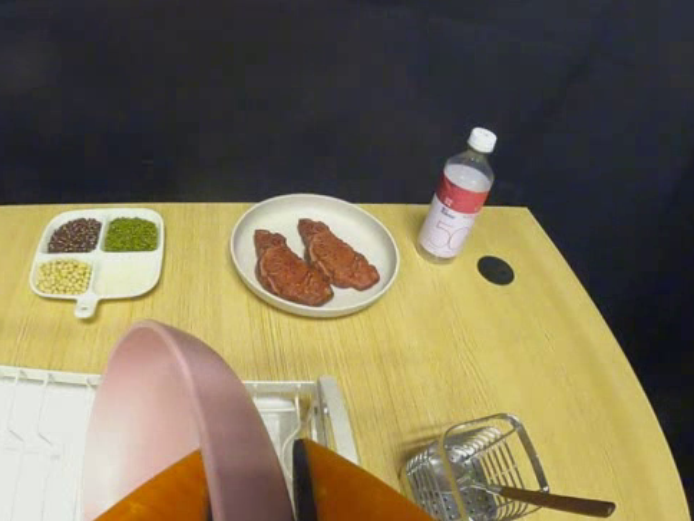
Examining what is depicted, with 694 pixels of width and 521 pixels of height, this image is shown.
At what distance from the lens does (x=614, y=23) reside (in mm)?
527

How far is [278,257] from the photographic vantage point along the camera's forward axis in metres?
0.50

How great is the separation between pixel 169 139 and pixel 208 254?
20.6cm

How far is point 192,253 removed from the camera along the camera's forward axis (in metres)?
0.51

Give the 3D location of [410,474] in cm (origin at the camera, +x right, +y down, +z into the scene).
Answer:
(5.9, 19.6, 34.2)

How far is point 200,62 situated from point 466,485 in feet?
1.89

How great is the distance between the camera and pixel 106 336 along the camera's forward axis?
15.68 inches

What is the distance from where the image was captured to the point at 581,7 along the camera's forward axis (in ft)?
1.67

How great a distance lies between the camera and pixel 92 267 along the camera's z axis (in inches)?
17.39

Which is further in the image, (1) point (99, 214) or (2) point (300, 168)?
(2) point (300, 168)

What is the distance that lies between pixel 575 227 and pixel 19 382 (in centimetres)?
91.0

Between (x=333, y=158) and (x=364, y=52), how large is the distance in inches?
7.07

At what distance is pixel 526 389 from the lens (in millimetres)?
449

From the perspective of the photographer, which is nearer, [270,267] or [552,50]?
[270,267]

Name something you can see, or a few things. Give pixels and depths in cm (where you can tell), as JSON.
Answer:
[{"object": "table", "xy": [475, 368], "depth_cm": 46.0}, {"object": "spoon", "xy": [547, 500], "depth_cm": 25.0}, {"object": "pink plate", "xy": [174, 438]}]

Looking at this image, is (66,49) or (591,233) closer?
(66,49)

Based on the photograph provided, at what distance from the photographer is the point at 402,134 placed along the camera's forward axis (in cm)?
63.4

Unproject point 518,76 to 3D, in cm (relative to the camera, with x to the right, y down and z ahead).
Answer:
(25.3, -28.9, 58.8)
